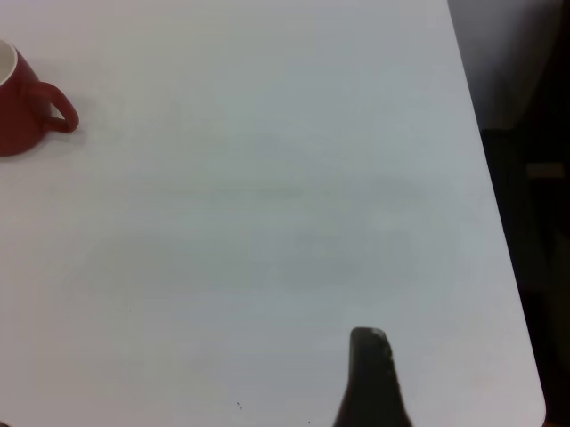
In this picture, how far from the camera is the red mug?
51.0 cm.

